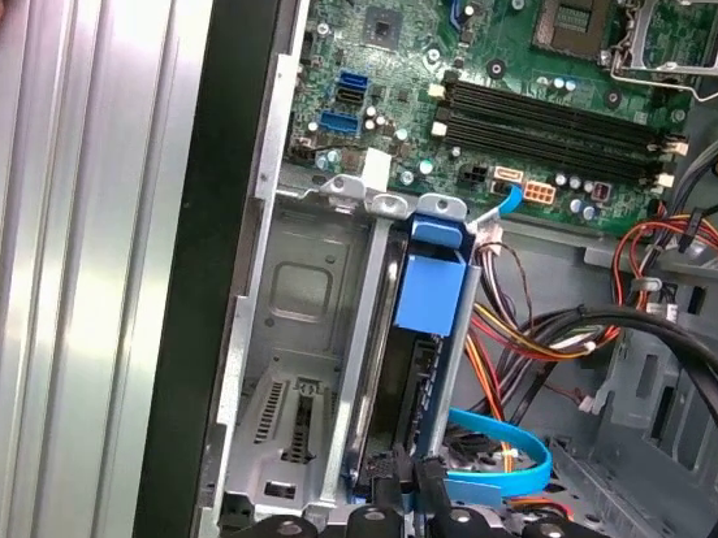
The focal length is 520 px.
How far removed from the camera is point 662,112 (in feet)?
1.060

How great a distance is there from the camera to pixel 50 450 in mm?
345

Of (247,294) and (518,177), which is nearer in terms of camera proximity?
(247,294)

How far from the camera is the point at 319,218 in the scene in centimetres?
33.5

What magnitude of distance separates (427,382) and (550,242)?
0.188m

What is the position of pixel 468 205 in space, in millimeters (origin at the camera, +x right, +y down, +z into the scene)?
(70, -40, 329)

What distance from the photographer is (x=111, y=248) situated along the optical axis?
1.101 ft

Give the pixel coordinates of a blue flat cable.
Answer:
(537, 474)

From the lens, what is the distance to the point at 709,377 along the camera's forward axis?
242 mm

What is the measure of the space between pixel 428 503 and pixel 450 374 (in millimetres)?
77

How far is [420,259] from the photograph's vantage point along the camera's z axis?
0.182 metres

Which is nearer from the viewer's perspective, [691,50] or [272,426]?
[272,426]

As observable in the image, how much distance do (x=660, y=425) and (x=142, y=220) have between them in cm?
37.7

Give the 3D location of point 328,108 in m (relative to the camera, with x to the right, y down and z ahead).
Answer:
(-0.018, -0.096, 0.313)

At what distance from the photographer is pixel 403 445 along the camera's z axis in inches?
7.63

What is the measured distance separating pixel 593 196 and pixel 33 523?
1.426ft

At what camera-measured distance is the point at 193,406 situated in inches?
6.56

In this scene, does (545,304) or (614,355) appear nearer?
(614,355)
